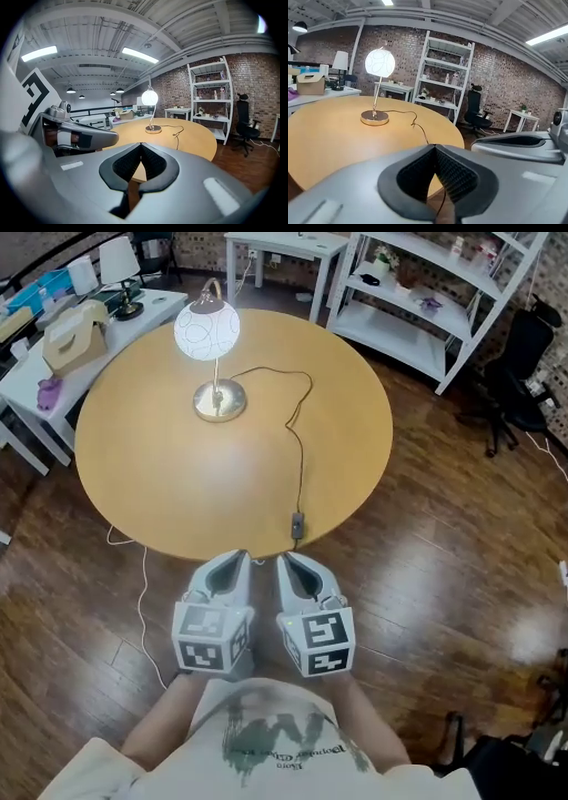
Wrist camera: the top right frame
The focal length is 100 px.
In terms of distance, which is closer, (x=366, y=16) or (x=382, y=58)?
(x=382, y=58)

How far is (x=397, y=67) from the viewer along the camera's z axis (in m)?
2.42

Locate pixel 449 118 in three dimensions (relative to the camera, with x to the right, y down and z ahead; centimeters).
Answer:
(58.8, 16.7, 264.0)

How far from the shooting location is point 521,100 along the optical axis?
244.8 centimetres

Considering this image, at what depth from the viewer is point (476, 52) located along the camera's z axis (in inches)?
85.00

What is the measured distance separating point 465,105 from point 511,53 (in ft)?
7.07

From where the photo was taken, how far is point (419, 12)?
1.64 metres

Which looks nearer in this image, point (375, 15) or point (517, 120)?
point (375, 15)

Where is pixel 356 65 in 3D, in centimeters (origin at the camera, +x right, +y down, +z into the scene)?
(-220.5, -131.8, 245.8)

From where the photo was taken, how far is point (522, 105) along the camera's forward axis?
2.48m

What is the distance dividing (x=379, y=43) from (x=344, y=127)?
2.89 meters

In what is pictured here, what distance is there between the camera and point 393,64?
0.40m

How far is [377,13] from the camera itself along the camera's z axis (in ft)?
5.62

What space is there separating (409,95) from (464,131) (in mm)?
1625

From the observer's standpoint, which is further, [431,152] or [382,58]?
[382,58]

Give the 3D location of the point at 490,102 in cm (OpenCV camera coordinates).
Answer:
(177.2, -21.9, 253.1)

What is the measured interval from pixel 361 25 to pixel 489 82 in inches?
161.43

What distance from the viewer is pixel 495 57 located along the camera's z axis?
2.15 m

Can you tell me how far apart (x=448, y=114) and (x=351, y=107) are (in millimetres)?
2305

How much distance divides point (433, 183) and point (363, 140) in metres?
0.30

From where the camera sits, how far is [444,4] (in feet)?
5.13

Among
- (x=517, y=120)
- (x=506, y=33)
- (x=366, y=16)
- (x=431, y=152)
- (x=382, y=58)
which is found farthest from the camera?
(x=517, y=120)

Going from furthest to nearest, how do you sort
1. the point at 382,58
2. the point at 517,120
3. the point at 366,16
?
the point at 517,120 > the point at 366,16 > the point at 382,58
